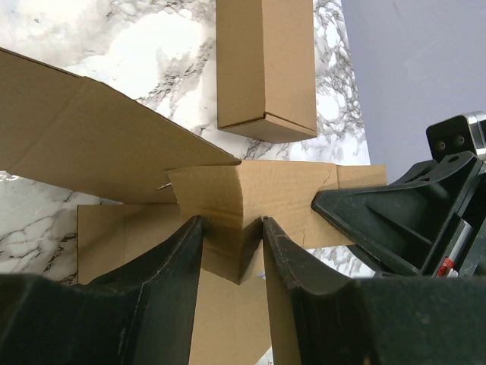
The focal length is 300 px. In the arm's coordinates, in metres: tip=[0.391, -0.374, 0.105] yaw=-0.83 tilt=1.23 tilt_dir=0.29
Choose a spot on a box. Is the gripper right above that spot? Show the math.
Box: pixel (266, 66)
Where the gripper would land: (232, 223)
Error right in the image: about 0.067 m
Error up in the image: about 0.123 m
Image right, in the arm's axes = (cos(yaw), sin(yaw)) = (cos(-0.83), sin(-0.83)) = (0.675, -0.738)
Image up, in the arm's axes = (-sin(yaw), cos(yaw)) = (0.738, 0.675)
Move = error right * image right + error up * image up = 0.067 * (0.675, -0.738) + 0.123 * (0.738, 0.675) = (0.136, 0.034) m
Goal = tip + move = (0.391, -0.374) + (0.136, 0.034) = (0.527, -0.340) m
Length of the move = sqrt(0.136^2 + 0.034^2) = 0.140 m
Lined up (within 0.02 m)? 0.140 >= 0.02, so no
